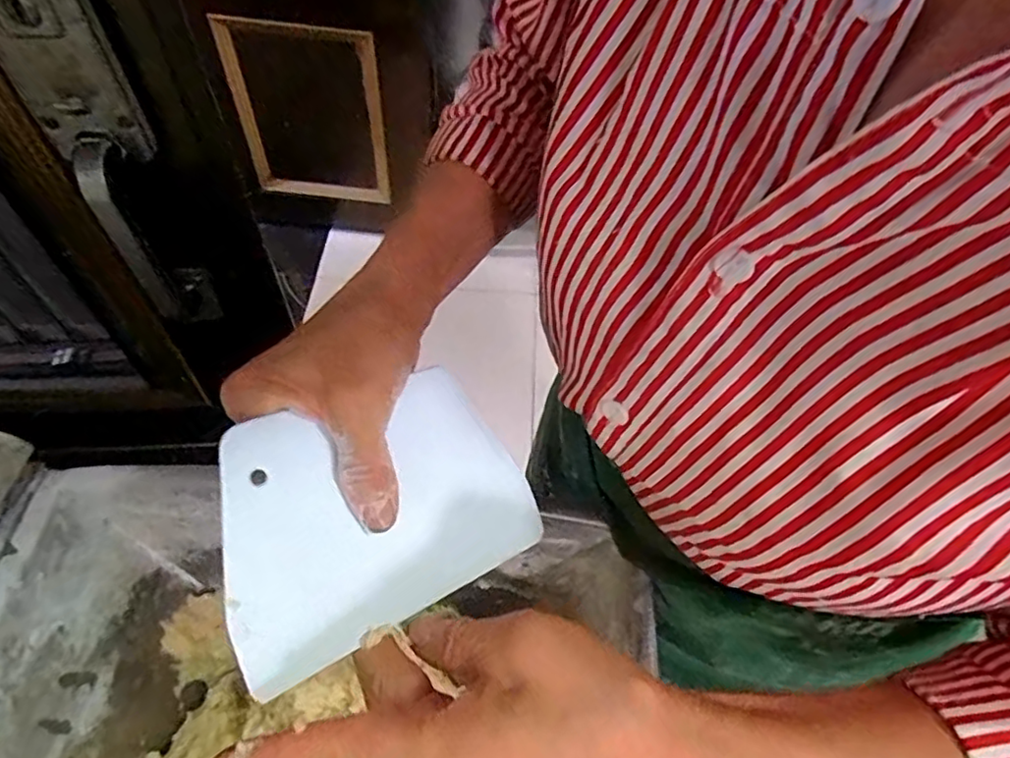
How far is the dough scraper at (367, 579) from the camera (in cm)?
27.4
